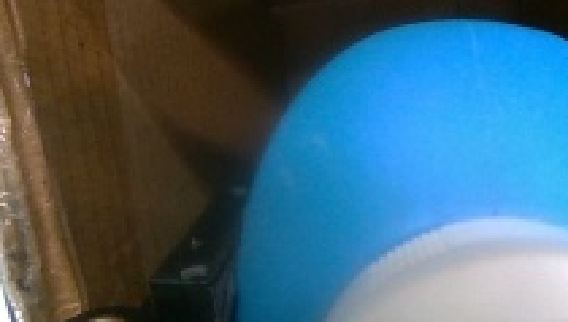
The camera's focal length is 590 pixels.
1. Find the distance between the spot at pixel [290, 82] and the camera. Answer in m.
0.219 m
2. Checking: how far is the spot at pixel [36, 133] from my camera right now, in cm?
7.7 cm
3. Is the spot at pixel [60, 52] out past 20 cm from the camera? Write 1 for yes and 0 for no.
0
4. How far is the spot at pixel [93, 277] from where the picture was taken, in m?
0.080 m
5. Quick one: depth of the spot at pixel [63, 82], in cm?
8.4 cm
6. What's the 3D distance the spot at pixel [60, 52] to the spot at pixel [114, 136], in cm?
1.6 cm
